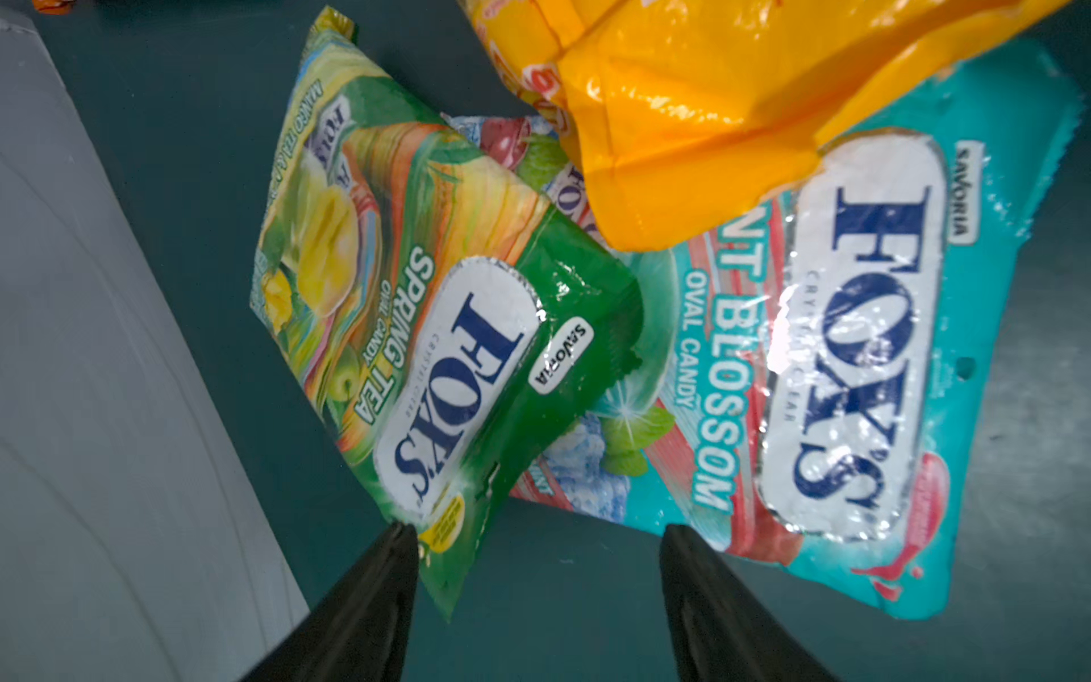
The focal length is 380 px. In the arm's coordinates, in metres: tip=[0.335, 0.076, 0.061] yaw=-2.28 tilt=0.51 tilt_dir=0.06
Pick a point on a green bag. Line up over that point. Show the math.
Green bag: at (413, 296)
Going straight down, the gripper lands at: (576, 481)
Error right in the picture ≈ -0.045 m
Error up in the picture ≈ 0.057 m
Picture right, in the arm's axes = (cos(yaw), sin(yaw)) = (cos(-2.28), sin(-2.28)) = (-0.651, -0.759)
Picture up, in the arm's axes = (-sin(yaw), cos(yaw)) = (0.759, -0.651)
Move = error right × picture right + error up × picture up = -0.045 × (-0.651, -0.759) + 0.057 × (0.759, -0.651) = (0.073, -0.003) m
Target = tip + move = (0.335, 0.076) + (0.073, -0.003) = (0.408, 0.073) m
Distance to move = √(0.073² + (-0.003)²) = 0.073 m
Lined up to begin with (within 0.02 m)? 0.073 ≥ 0.02, so no
